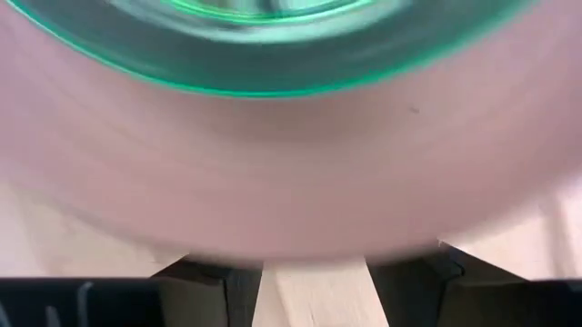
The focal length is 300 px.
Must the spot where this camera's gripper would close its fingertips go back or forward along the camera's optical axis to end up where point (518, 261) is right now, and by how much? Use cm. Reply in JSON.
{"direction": "forward", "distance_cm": 2.7}

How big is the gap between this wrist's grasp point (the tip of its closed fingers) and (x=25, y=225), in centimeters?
11.3

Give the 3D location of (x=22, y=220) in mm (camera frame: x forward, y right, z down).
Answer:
(114, -104, 21)

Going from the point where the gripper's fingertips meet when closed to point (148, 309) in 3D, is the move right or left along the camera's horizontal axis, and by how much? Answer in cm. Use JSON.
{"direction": "left", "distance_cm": 2.8}

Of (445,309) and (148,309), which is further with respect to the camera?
(445,309)

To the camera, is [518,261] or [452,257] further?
[518,261]

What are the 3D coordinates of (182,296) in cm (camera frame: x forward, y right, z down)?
(4.0, -1.5, 1.8)

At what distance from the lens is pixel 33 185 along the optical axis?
0.374 ft

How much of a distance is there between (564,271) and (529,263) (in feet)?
0.059

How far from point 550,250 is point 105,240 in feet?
0.646

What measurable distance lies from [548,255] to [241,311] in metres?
0.149

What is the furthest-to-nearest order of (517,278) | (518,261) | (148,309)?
(518,261), (517,278), (148,309)

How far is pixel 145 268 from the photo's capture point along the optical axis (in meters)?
0.119

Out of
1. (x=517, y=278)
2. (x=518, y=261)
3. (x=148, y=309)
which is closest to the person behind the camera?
(x=148, y=309)

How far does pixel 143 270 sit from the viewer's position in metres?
0.119

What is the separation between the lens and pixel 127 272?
11.9 cm

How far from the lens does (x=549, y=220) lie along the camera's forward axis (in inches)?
5.34

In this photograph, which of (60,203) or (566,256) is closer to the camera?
(60,203)

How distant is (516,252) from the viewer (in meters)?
0.136

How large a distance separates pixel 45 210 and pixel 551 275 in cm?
22.3

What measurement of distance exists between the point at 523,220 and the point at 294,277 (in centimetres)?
10.8

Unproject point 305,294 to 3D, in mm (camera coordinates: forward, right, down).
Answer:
(127, 7, 56)

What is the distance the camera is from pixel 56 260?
116 millimetres

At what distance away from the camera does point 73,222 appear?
116 mm

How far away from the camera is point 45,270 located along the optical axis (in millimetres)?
116

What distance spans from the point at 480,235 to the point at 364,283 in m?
0.058

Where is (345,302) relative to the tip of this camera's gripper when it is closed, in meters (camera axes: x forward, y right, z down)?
(0.020, 0.014, 0.041)
